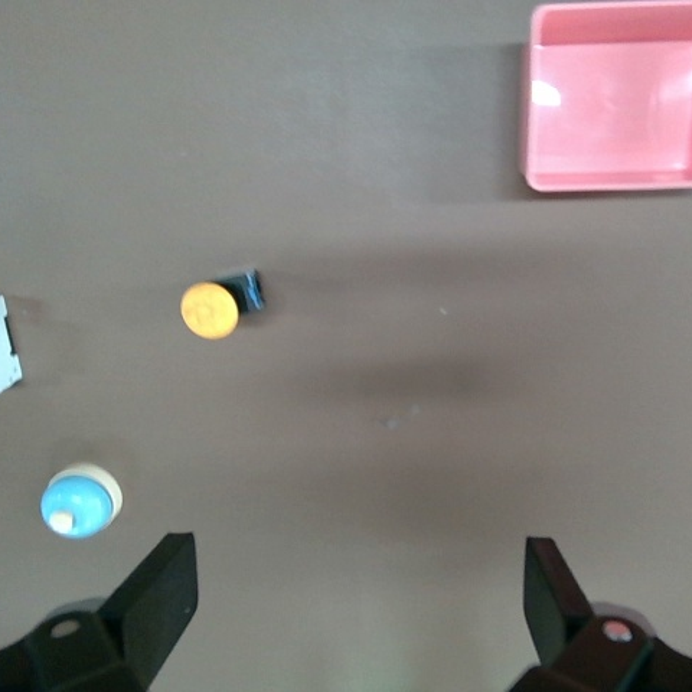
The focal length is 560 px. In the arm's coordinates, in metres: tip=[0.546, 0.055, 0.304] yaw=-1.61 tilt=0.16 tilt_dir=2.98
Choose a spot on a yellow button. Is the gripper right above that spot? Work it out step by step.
Yellow button: at (208, 306)
Where the gripper would land: (393, 317)
Offset right in the picture ~ -0.125 m
Offset up in the picture ~ 0.026 m
Picture right, in the arm's axes = (cos(yaw), sin(yaw)) = (cos(-1.61), sin(-1.61)) = (-0.039, -0.999)
Picture up, in the arm's axes = (-sin(yaw), cos(yaw)) = (0.999, -0.039)
Move = offset right * picture right + offset up * picture up = -0.125 * (-0.039, -0.999) + 0.026 * (0.999, -0.039) = (0.031, 0.124) m
New position = tip + move = (0.546, 0.055) + (0.031, 0.124) = (0.577, 0.179) m
Distance to move = sqrt(0.031**2 + 0.124**2) = 0.128 m
Lined up (within 0.02 m)? 0.128 >= 0.02, so no
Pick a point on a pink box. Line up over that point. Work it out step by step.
Pink box: at (645, 92)
Where the gripper would land: (393, 317)
Offset right in the picture ~ 0.190 m
Offset up in the picture ~ 0.172 m
Picture right, in the arm's axes = (cos(yaw), sin(yaw)) = (cos(-1.61), sin(-1.61)) = (-0.039, -0.999)
Picture up, in the arm's axes = (-sin(yaw), cos(yaw)) = (0.999, -0.039)
Move = offset right * picture right + offset up * picture up = 0.190 * (-0.039, -0.999) + 0.172 * (0.999, -0.039) = (0.164, -0.197) m
New position = tip + move = (0.546, 0.055) + (0.164, -0.197) = (0.710, -0.142) m
Distance to move = sqrt(0.164**2 + (-0.197)**2) = 0.256 m
Lined up before the move (within 0.02 m)? 0.256 >= 0.02, so no
